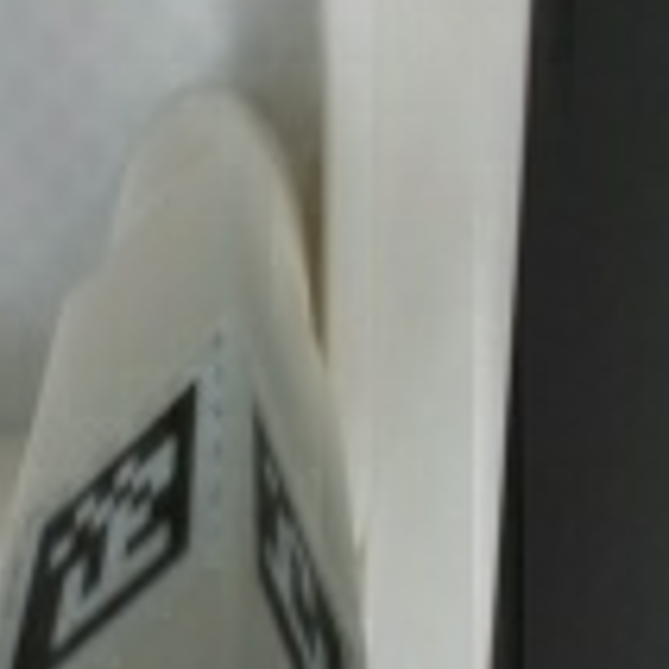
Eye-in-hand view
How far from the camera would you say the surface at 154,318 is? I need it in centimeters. 11.9
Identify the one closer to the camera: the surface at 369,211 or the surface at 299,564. surface at 299,564
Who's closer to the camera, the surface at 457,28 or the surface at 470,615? surface at 457,28
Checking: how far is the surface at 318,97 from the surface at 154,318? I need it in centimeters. 5.9
